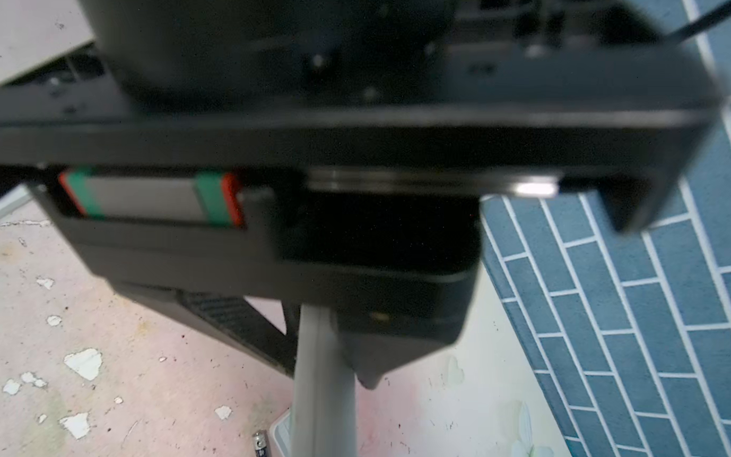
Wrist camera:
How far is the spot at pixel (66, 389) from me, looking through this camera?
Options: 19 cm | 11 cm
Answer: 19 cm
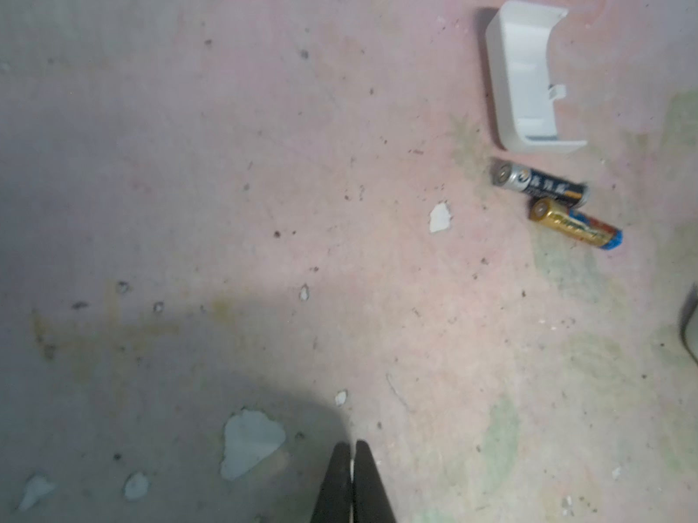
How far is the spot at pixel (637, 319) from me, looking through this camera?
Options: 50 cm | 27 cm | 8 cm | 14 cm
Answer: 14 cm
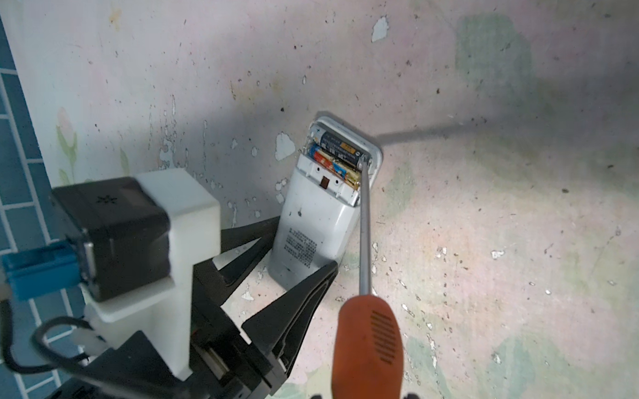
How far is the spot at pixel (182, 206) from me, looking through this camera?
Options: 13 cm | 59 cm | 27 cm | 6 cm
Answer: 13 cm
